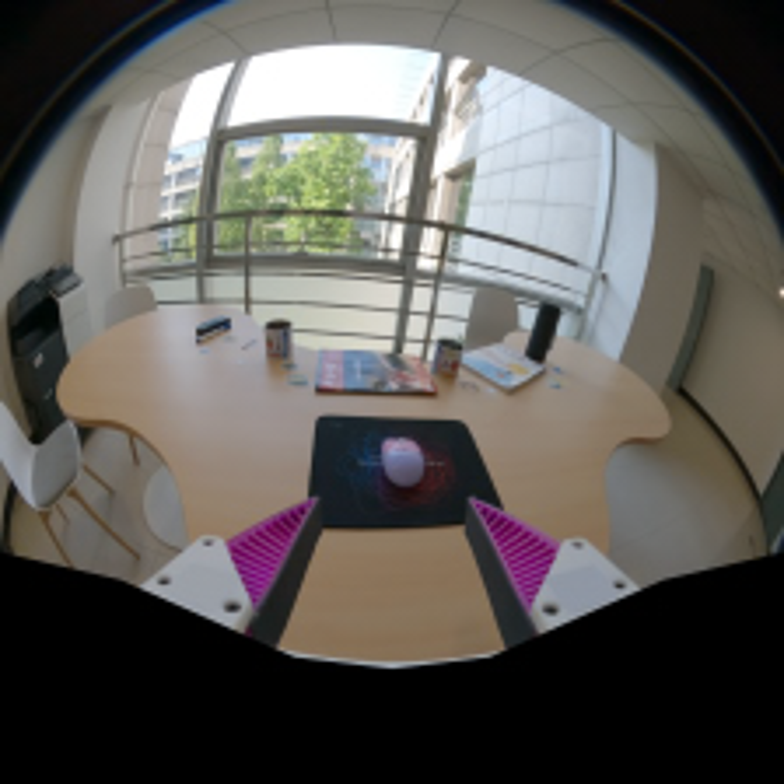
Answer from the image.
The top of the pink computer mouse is 1.6 inches above the work surface.
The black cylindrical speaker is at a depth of 35.8 inches.
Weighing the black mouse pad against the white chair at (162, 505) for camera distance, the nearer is the black mouse pad.
